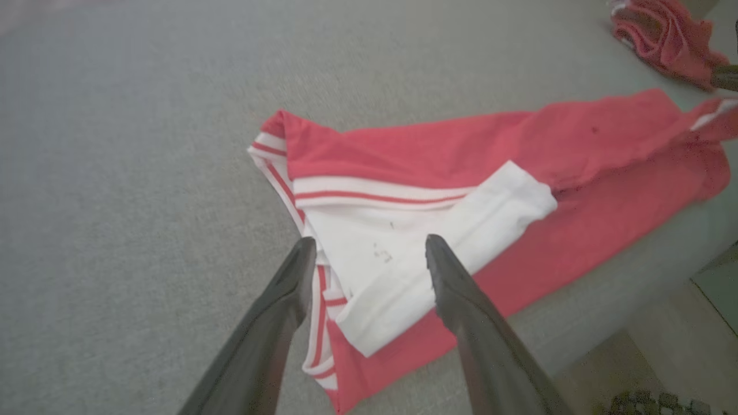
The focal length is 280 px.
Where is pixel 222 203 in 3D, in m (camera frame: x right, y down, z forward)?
(-0.092, 0.003, 0.178)

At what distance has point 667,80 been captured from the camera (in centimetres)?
35.3

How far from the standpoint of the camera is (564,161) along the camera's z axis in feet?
0.664

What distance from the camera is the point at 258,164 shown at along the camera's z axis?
0.186m

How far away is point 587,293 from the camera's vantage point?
20.9 cm

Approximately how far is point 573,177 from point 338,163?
166 mm

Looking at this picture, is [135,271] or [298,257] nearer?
[298,257]

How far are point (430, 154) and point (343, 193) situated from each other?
0.078 meters

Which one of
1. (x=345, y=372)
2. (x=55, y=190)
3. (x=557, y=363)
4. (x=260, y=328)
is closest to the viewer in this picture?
(x=260, y=328)

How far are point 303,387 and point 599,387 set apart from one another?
63.8 cm

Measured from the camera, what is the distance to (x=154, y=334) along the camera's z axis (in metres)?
0.143

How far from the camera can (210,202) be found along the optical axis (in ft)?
0.581

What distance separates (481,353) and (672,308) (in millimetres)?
858

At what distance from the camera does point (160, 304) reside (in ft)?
0.490

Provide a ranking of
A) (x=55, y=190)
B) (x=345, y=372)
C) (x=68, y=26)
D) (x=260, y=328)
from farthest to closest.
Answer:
(x=68, y=26) → (x=55, y=190) → (x=345, y=372) → (x=260, y=328)

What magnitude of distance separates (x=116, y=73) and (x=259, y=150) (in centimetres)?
16.6

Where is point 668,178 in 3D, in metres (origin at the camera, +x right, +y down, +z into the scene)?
(0.269, -0.019, 0.238)

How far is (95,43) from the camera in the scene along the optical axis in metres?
0.241

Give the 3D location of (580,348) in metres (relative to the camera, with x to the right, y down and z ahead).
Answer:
(0.162, 0.114, 0.206)

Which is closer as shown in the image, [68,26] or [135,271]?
[135,271]

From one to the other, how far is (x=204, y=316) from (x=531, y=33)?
1.446 ft

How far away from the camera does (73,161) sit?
182 millimetres
